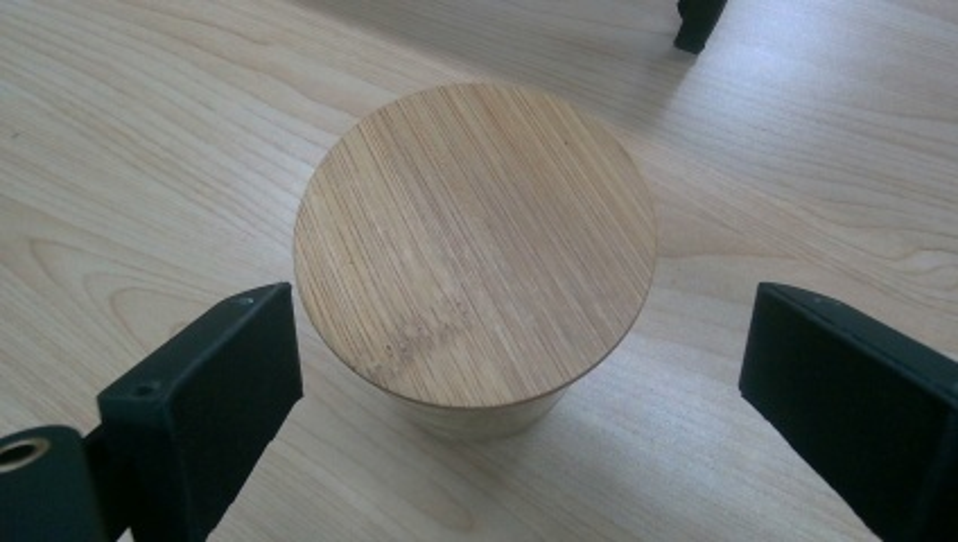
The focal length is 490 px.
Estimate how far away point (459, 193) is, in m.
0.103
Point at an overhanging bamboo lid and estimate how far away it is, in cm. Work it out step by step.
Position in the image: (475, 226)
Edge pixels: (353, 368), (596, 125)
Apparent span = √((596 - 353)² + (368 - 125)²) = 344 px
Physical span ≈ 7.1 cm
Depth = focal length · physical span / apparent span = 490 · 7.1 / 344 = 10.1 cm
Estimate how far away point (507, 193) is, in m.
0.102
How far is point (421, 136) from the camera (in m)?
0.107
